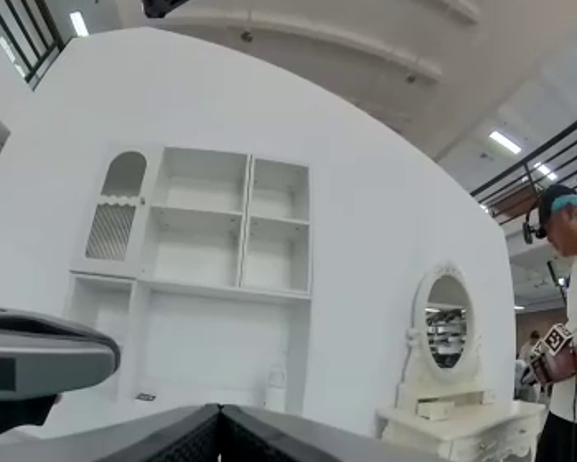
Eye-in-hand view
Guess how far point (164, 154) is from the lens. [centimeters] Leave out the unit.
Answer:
107.9
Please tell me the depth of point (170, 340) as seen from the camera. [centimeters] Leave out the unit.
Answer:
96.6
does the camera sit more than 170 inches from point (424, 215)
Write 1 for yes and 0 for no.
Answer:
0
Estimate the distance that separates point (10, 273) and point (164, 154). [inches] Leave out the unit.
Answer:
42.2
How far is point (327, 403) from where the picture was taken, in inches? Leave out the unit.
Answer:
42.3
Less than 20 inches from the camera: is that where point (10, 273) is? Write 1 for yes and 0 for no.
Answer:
0
